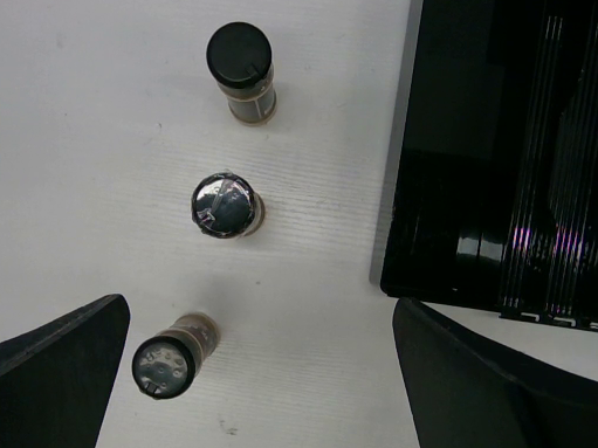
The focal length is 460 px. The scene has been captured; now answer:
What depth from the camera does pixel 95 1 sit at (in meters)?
0.393

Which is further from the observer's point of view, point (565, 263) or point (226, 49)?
point (565, 263)

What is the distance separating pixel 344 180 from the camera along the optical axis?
0.391 meters

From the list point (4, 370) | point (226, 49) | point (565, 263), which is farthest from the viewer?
point (565, 263)

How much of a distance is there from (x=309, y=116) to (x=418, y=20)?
0.400 feet

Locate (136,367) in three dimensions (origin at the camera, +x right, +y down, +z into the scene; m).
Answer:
(-0.103, 0.091, 0.278)

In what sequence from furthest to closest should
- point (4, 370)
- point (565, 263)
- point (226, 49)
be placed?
point (565, 263), point (226, 49), point (4, 370)

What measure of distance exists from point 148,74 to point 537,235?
0.348m

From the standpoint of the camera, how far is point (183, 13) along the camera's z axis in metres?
0.394

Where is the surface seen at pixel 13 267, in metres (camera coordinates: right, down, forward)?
(-0.249, 0.037, 0.383)

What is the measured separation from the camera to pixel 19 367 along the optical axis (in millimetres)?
83

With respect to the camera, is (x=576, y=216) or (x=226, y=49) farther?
(x=576, y=216)

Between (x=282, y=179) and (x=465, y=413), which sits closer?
(x=465, y=413)

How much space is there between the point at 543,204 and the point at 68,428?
1.246ft

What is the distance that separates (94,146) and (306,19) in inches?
8.27

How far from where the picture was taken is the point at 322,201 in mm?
390

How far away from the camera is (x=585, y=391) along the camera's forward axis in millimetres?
74

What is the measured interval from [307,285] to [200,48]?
0.724 ft

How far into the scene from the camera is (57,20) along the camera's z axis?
0.392 metres

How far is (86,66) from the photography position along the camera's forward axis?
1.283 feet

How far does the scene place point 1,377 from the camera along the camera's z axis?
7.8 cm

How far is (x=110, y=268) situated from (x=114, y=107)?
0.138m

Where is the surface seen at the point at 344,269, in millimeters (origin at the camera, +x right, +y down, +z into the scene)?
(38, 39, 388)
